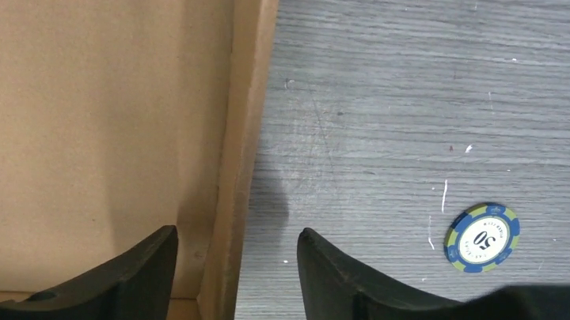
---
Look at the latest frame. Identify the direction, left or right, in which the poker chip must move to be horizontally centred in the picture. Left
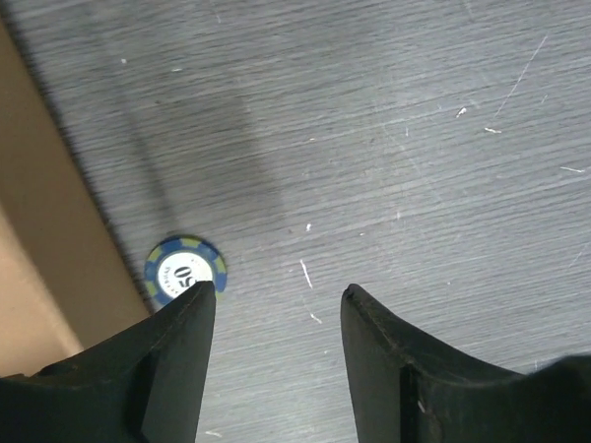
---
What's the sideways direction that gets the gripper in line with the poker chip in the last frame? Left
